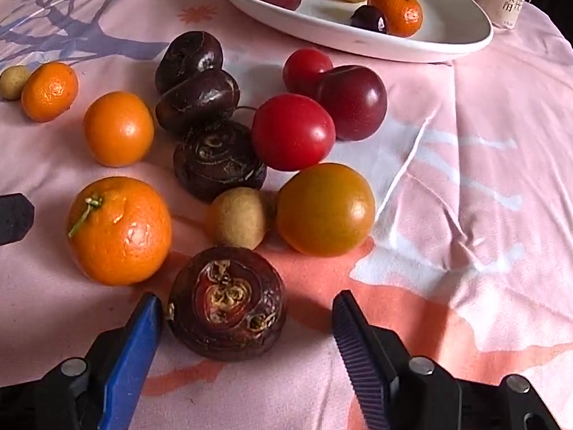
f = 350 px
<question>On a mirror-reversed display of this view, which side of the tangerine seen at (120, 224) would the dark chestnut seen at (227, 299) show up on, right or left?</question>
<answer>Left.</answer>
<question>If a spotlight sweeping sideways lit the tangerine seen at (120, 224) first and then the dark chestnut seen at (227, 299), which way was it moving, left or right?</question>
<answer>Right.</answer>
